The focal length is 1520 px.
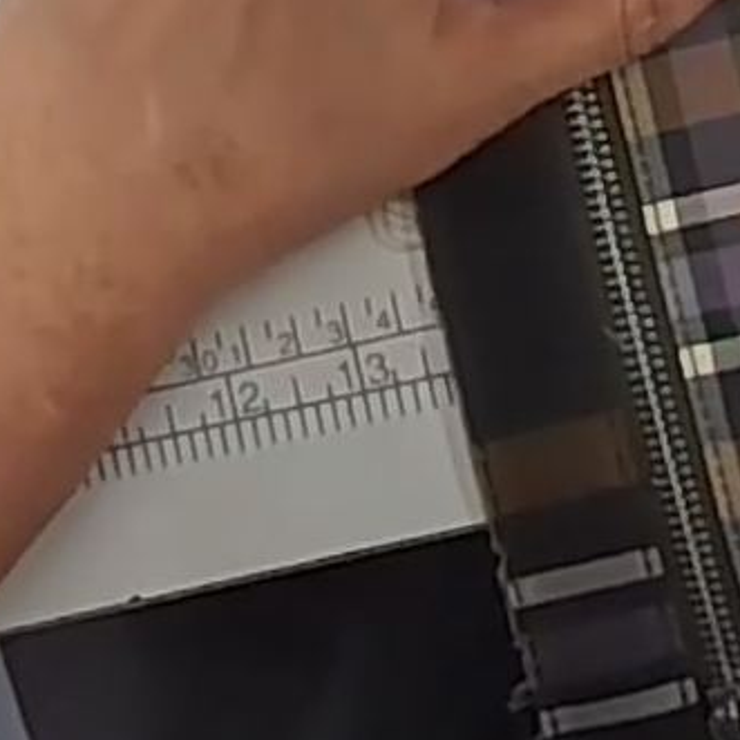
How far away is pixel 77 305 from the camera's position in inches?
9.66

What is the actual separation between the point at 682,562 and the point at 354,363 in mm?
70

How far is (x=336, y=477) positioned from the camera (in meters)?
0.287

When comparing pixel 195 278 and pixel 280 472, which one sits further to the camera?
pixel 280 472

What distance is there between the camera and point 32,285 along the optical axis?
243 mm

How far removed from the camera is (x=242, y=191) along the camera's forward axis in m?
0.247

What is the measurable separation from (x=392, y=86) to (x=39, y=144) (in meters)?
0.057

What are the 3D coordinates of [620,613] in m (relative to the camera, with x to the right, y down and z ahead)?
(0.045, 0.044, 0.276)

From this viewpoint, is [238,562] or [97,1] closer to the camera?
[97,1]

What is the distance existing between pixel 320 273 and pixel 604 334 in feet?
0.180

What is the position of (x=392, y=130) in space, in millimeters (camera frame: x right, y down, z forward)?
(4, -39, 249)

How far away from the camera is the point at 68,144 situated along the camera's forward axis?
24.3 cm

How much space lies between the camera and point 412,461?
0.282 meters

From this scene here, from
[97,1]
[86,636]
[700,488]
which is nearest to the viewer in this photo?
[97,1]

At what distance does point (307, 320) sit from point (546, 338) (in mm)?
46

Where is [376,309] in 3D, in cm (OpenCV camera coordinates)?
(0.1, -1.1, 28.3)

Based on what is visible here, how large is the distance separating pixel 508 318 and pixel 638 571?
0.051 metres

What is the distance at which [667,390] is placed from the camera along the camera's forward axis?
26.7cm

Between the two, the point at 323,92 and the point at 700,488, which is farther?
the point at 700,488

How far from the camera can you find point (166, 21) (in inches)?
9.41

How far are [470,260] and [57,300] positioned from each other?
0.075 meters

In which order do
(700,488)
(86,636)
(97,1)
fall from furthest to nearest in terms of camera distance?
1. (86,636)
2. (700,488)
3. (97,1)

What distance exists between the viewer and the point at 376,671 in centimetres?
41.2
